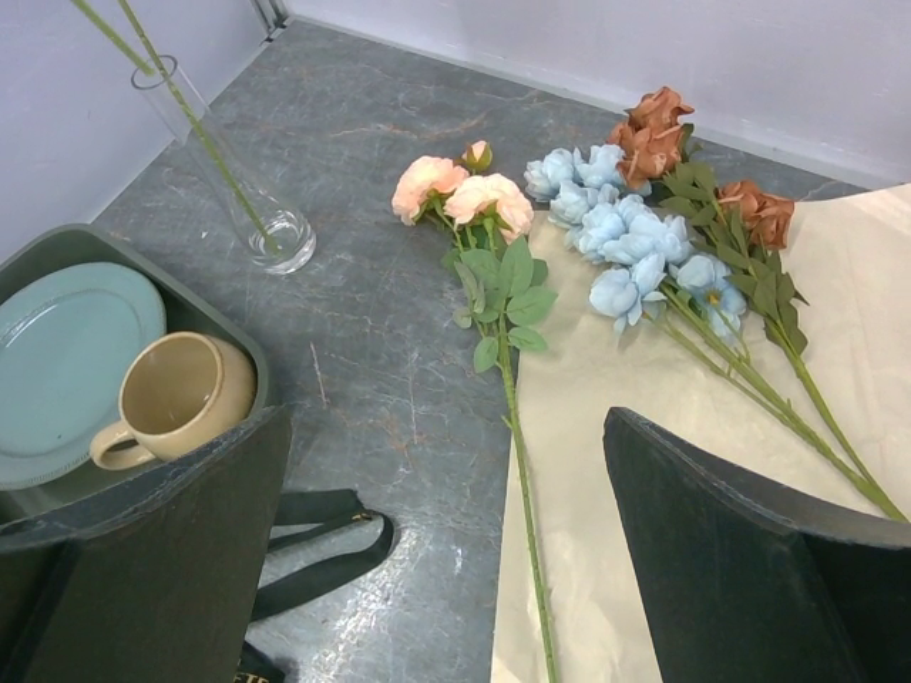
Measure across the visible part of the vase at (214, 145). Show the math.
Actual size ≈ 21.5 cm
Edge pixels: (158, 64), (299, 268)
Apparent size = √((299 - 158)² + (268 - 64)²) = 248 px
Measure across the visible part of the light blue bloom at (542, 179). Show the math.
Actual size ≈ 4.7 cm
Edge pixels: (525, 188), (573, 164)
Apparent size = √((573 - 525)² + (188 - 164)²) = 54 px
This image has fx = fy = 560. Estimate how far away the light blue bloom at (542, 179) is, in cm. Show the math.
Distance from the camera = focal length · actual size / apparent size = 560 · 4.7 / 54 = 48.7 cm
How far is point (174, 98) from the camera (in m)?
0.40
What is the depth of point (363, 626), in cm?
40.1
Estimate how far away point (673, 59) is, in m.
0.53
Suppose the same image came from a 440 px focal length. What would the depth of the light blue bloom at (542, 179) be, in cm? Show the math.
Distance from the camera = focal length · actual size / apparent size = 440 · 4.7 / 54 = 38.3 cm
